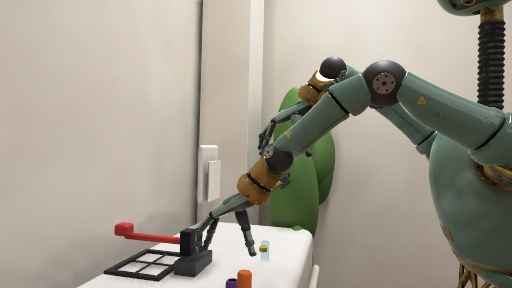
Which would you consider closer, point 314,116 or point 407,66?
point 314,116

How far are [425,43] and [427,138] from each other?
834mm

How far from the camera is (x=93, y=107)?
81.8 centimetres

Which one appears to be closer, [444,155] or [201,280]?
[444,155]

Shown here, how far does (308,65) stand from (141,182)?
956 millimetres

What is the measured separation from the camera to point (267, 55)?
5.351 ft

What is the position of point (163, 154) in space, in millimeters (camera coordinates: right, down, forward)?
(-320, 36, 1150)

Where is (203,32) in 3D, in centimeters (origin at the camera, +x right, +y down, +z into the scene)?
(-21.9, -46.6, 139.1)

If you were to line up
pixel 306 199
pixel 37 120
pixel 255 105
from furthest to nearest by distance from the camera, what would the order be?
pixel 255 105 → pixel 306 199 → pixel 37 120

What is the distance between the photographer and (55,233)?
0.72 metres

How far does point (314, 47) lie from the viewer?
1576 millimetres

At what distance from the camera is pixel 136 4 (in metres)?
0.98

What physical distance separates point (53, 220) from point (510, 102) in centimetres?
166.4

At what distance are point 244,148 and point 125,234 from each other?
2.150 feet

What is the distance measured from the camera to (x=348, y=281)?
152.7cm

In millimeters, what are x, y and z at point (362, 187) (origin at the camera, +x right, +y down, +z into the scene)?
(485, 198, 1517)

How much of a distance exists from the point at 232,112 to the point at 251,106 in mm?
87

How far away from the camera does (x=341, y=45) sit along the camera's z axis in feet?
5.07

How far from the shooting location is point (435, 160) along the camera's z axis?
2.143ft

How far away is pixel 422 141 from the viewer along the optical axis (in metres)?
0.83

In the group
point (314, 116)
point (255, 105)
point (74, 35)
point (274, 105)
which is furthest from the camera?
point (274, 105)

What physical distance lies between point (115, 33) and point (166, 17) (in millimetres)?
300

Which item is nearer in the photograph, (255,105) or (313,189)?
(313,189)
